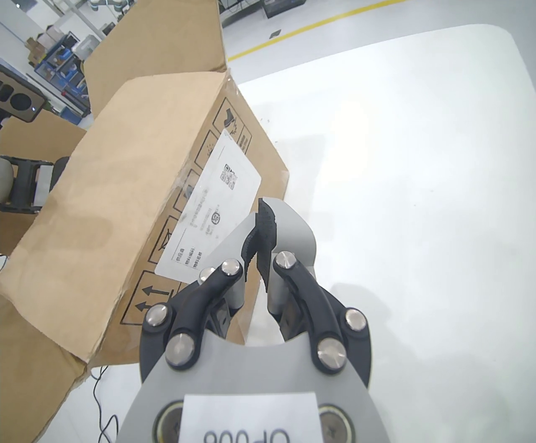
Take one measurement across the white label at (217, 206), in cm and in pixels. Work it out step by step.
Actual size ≈ 12.3 cm
Endpoints: (181, 281), (244, 154)
Size in the image = sqrt((244 - 181)^2 + (281 - 154)^2) = 142 px
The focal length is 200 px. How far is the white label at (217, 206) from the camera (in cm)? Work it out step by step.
Depth = focal length * actual size / size in the image = 200 * 12.3 / 142 = 17.3 cm
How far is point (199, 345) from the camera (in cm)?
5.6
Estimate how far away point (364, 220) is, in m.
0.218
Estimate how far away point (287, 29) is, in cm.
190.5
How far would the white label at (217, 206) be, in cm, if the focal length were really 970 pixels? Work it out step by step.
Depth = focal length * actual size / size in the image = 970 * 12.3 / 142 = 84.0 cm
